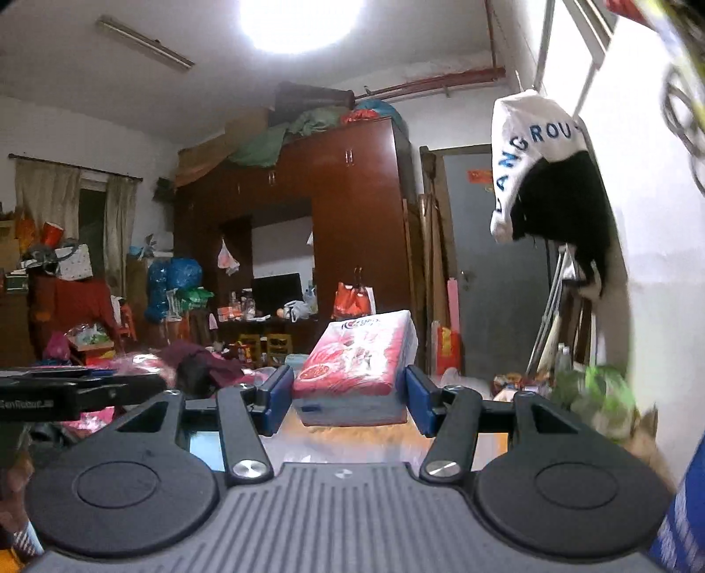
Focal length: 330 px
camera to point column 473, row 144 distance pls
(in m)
about 2.593 metres
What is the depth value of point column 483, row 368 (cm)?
about 246.0 centimetres
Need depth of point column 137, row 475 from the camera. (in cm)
about 4.5 centimetres
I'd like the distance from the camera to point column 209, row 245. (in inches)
about 126.4 inches
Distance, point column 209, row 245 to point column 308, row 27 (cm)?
about 234.9 centimetres
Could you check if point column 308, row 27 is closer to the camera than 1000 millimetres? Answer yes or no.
no
